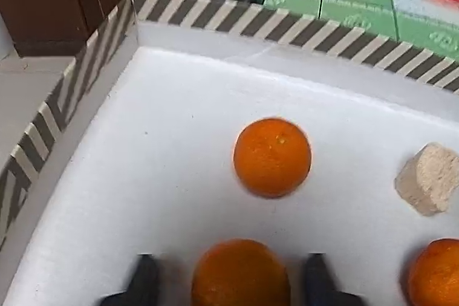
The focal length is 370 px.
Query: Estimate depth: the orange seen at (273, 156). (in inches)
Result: 5.3 in.
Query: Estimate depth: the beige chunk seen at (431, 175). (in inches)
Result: 5.5 in.
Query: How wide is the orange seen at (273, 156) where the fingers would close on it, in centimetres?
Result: 3.0 cm.
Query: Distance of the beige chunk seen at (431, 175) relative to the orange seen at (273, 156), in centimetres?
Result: 6.8 cm.
